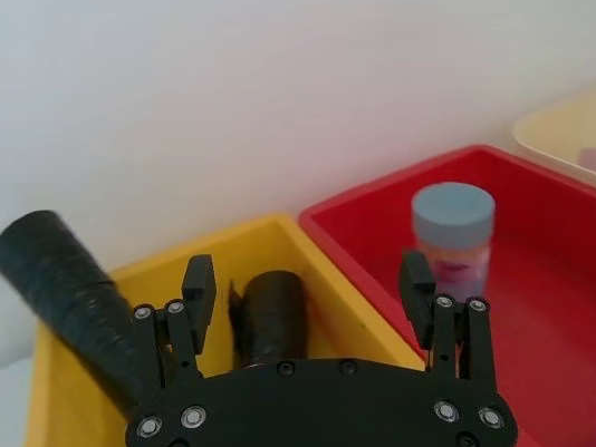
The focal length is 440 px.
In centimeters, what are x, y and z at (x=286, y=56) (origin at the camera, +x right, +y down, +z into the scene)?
(-0.9, -12.9, 33.3)

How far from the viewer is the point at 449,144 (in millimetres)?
437

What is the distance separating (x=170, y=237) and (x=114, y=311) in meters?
0.108

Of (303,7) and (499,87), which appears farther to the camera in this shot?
(499,87)

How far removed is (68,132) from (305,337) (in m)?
0.216

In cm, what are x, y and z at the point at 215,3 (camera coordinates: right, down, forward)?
(-5.7, -15.2, 29.8)

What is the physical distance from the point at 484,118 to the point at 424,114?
7.8cm

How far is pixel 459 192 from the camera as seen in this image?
30.4cm

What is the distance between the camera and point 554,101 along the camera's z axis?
1.552 feet

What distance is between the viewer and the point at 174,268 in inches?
12.42

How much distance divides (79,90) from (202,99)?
0.272ft

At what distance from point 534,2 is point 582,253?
0.794 feet

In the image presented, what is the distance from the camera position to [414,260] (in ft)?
0.532

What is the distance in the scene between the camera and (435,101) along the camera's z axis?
1.340ft

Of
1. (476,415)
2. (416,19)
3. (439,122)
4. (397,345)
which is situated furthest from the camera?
(439,122)

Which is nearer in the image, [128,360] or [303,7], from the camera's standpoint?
[128,360]

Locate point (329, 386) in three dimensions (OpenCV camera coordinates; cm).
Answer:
(0.8, 4.1, 11.0)

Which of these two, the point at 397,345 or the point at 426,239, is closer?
the point at 397,345

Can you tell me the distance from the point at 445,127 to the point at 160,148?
0.886 ft

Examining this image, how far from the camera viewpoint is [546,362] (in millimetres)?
281

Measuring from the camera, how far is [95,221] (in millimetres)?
336

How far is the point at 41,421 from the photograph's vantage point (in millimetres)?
226

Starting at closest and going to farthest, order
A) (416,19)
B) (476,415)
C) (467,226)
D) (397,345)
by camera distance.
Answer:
(476,415) → (397,345) → (467,226) → (416,19)
